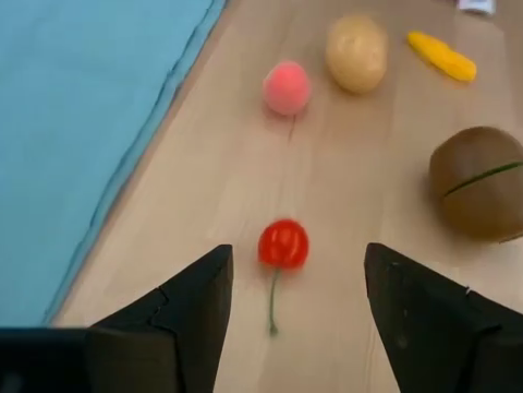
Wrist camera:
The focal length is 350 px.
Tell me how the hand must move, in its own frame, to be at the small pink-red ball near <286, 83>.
0.6 cm to the right, 4.9 cm up, 13.1 cm forward
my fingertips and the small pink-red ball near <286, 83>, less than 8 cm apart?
No
